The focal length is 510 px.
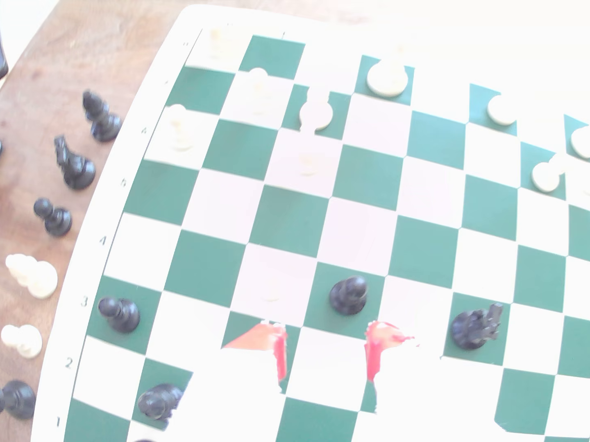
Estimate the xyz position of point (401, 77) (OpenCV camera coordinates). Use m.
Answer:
(0.063, -0.087, 0.288)

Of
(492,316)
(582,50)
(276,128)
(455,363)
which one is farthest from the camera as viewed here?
(582,50)

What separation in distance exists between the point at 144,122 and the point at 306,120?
0.094 meters

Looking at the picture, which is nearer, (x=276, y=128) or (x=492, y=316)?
(x=492, y=316)

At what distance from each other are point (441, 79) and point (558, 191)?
0.331 feet

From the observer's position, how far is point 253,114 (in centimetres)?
27.9

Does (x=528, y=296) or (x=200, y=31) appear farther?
(x=200, y=31)

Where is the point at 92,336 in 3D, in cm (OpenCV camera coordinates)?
(-10.7, 6.0, 24.0)

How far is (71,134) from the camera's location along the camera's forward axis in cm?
27.6

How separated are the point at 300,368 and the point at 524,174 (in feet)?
0.560

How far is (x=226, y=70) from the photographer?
0.945 feet

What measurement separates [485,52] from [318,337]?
0.213 meters

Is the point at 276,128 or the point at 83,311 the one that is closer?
the point at 83,311

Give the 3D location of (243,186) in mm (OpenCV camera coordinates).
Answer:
(-27, -18, 267)

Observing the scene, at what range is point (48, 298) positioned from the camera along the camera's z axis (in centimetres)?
24.6

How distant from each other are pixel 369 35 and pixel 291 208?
126mm

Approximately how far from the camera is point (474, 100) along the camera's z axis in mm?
288

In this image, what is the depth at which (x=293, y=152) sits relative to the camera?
27.3cm

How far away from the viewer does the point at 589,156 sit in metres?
0.277

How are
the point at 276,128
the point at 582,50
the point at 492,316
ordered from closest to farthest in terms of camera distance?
the point at 492,316
the point at 276,128
the point at 582,50

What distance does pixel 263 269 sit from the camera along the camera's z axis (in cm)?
25.4

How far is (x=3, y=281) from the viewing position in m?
0.247

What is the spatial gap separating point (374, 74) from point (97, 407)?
9.72 inches
